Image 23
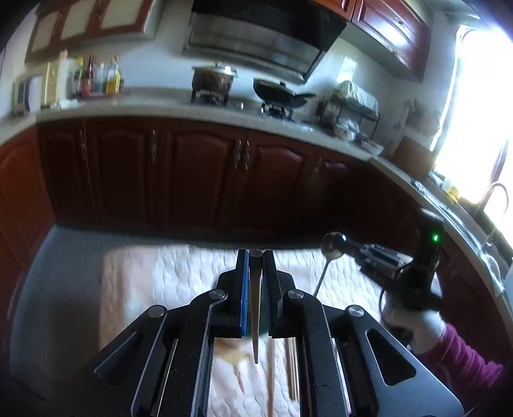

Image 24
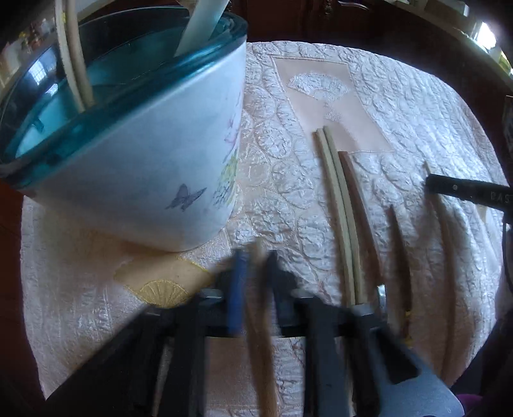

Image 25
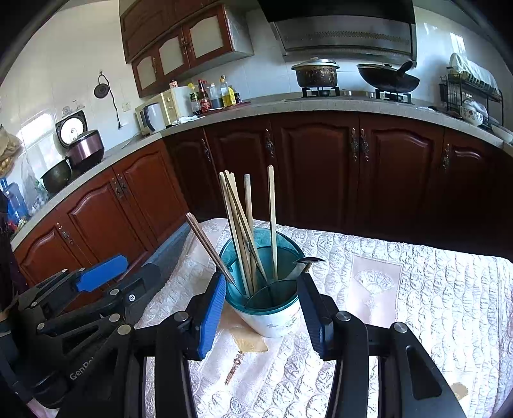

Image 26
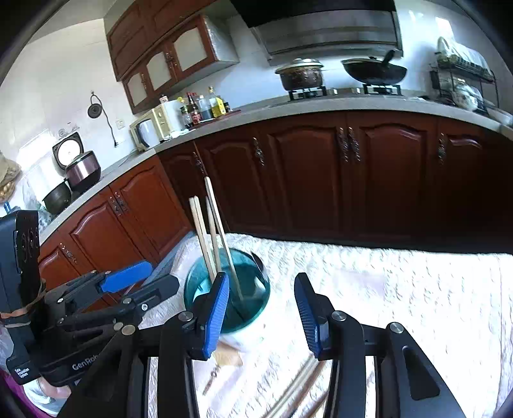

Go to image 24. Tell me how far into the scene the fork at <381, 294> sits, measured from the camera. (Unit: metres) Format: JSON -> {"result_m": 0.110}
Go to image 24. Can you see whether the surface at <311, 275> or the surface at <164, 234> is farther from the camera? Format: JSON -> {"result": "surface at <311, 275>"}
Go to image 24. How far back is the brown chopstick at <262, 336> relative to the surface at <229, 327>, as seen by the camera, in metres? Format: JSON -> {"result_m": 0.037}
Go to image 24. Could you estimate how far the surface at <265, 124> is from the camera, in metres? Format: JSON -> {"result_m": 0.170}
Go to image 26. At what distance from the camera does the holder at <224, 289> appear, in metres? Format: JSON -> {"result_m": 0.108}
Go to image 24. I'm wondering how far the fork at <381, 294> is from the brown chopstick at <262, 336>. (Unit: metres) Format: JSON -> {"result_m": 0.088}
